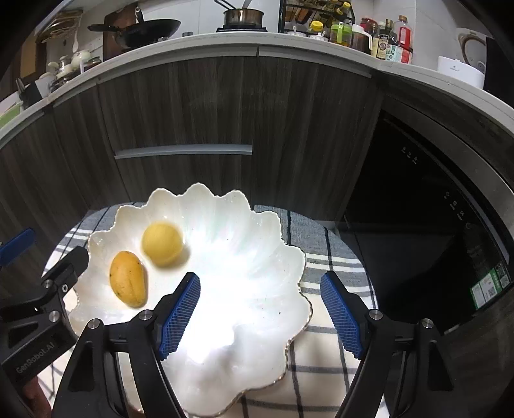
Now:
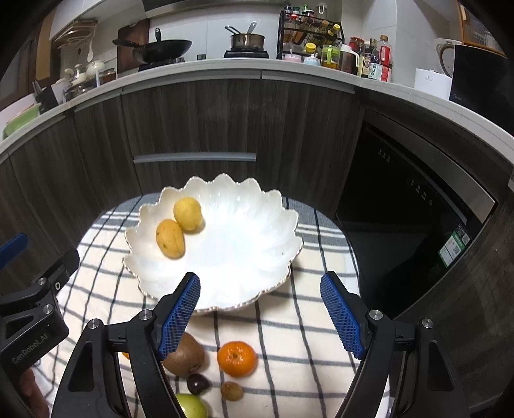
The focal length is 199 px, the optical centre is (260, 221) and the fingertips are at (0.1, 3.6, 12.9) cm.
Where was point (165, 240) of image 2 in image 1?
[118, 286]
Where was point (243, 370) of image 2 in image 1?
out of view
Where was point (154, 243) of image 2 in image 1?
[109, 285]
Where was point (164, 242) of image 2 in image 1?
[117, 288]
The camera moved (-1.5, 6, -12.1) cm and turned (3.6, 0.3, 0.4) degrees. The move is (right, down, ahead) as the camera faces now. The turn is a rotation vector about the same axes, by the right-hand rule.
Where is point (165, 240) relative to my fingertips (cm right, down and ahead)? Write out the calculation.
Match in image 1: (118, 286)
Lens distortion: too large to triangulate
Estimated depth ≈ 30.3 cm
Right of the camera ≈ -15.8 cm
Down from the camera ≈ 3.3 cm
From the fingertips = (right, down, depth) − fingertips = (-15.8, 3.3, 30.3) − (0.1, 3.6, 12.9) = (-15.9, -0.3, 17.4) cm
If I closed now, would that point be between the fingertips? no
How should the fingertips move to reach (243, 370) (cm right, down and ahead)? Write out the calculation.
Match in image 1: out of view, so can't triangulate
Estimated depth ≈ 18.0 cm
Right of the camera ≈ -1.9 cm
Down from the camera ≈ 17.1 cm
From the fingertips = (right, down, depth) − fingertips = (-1.9, 17.1, 18.0) − (0.1, 3.6, 12.9) = (-2.0, 13.5, 5.1) cm
If I closed now, would that point be between the fingertips? no
